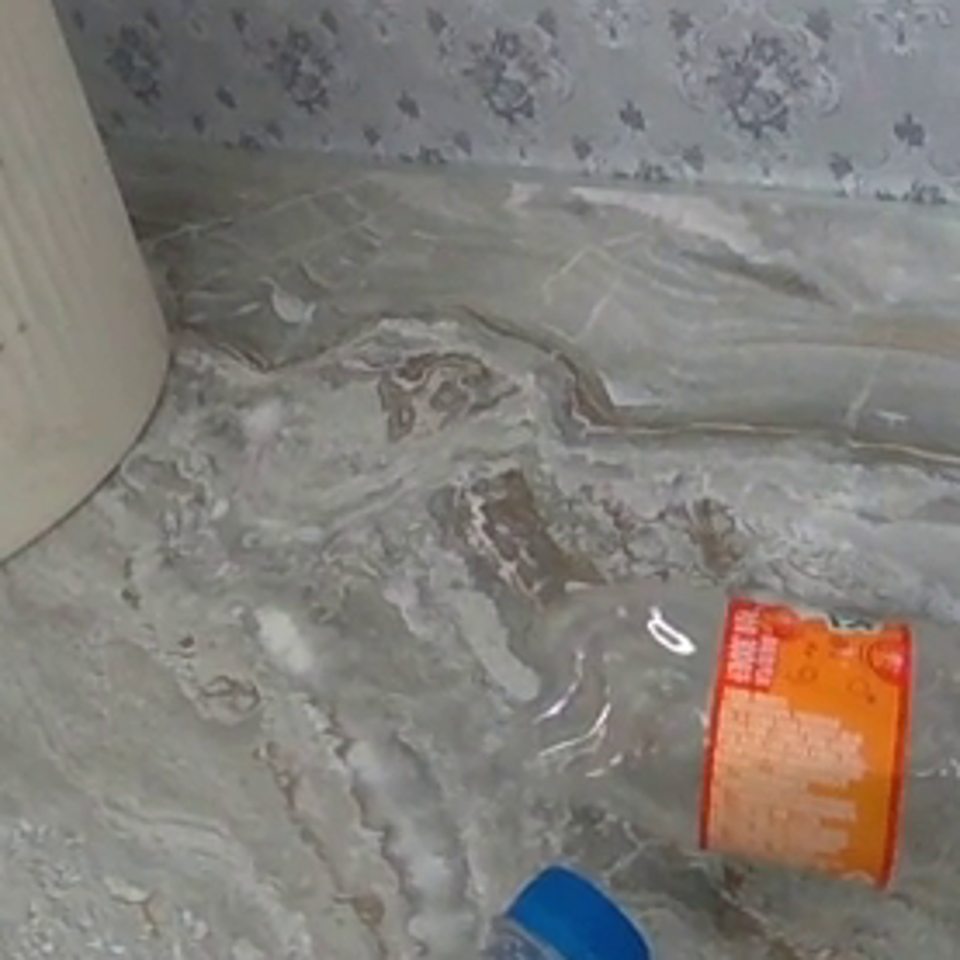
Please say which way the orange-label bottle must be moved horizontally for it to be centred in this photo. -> Left.
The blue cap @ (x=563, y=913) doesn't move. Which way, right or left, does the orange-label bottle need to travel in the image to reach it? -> Left.
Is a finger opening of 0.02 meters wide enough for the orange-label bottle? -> No.
